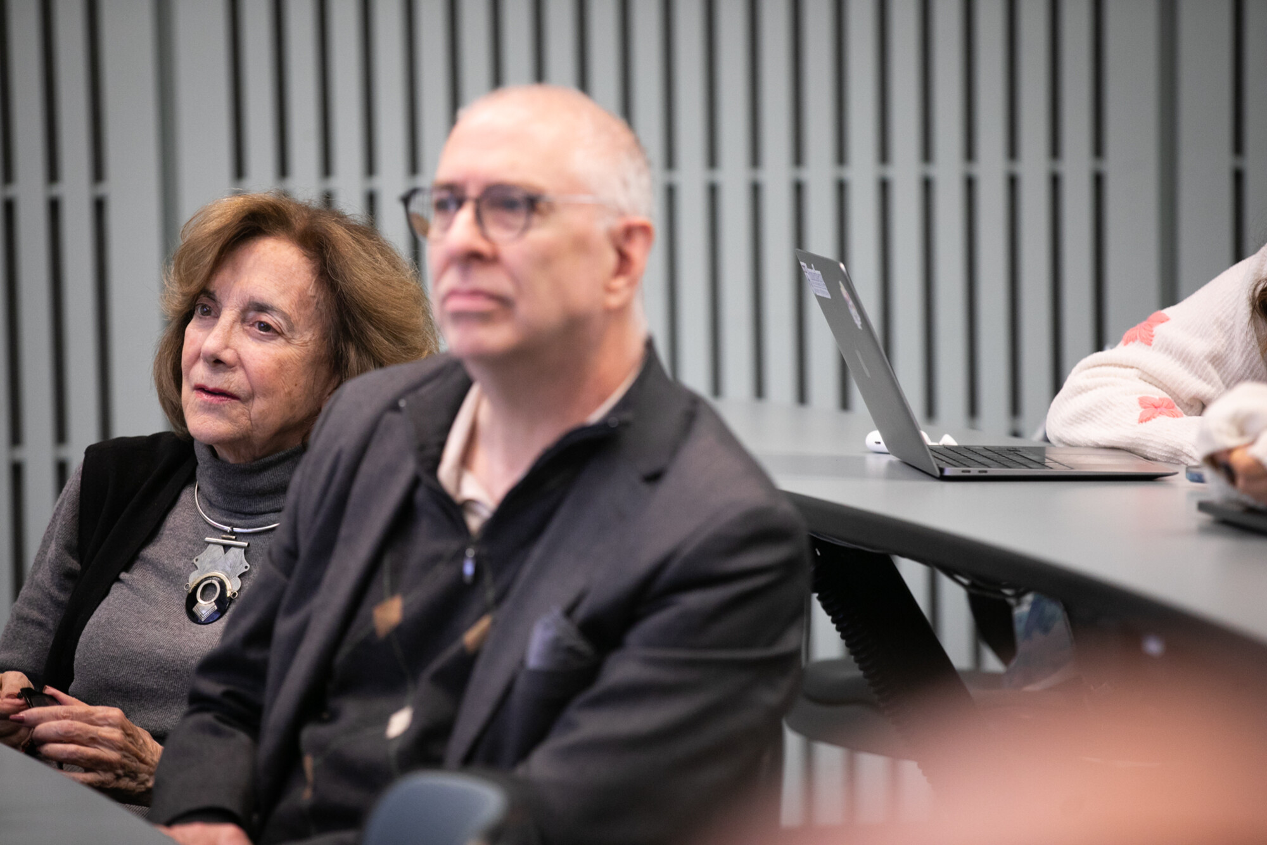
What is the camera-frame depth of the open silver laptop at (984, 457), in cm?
353.9
